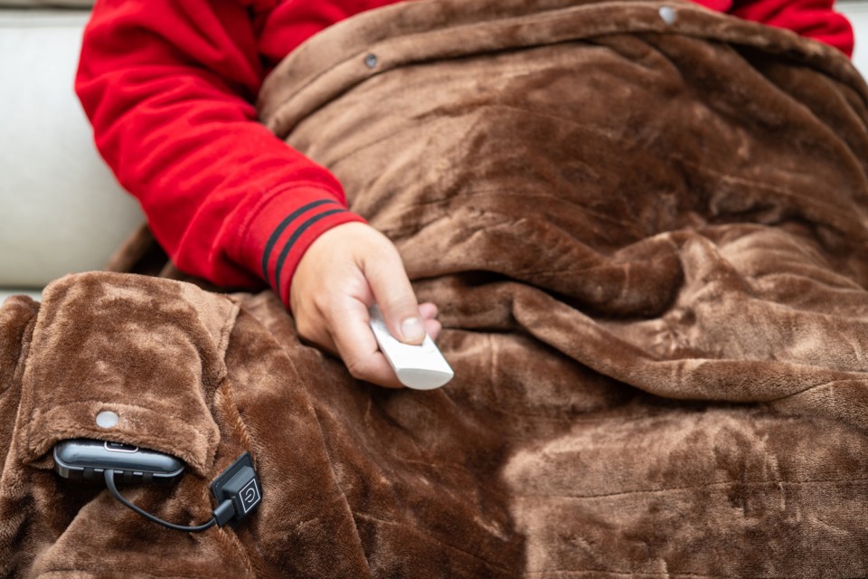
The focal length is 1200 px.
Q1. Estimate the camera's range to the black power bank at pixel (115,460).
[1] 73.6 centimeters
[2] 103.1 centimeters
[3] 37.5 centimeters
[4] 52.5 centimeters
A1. 1

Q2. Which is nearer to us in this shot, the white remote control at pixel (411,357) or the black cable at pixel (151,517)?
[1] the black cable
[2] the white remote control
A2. 1

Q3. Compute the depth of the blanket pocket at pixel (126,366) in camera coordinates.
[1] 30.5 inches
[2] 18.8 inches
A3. 1

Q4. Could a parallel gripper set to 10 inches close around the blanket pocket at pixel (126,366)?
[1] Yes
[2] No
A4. 1

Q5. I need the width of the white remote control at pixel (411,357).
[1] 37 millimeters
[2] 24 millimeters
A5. 1

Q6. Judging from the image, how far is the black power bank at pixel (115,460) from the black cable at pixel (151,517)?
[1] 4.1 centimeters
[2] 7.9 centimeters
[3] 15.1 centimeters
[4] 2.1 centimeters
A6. 1

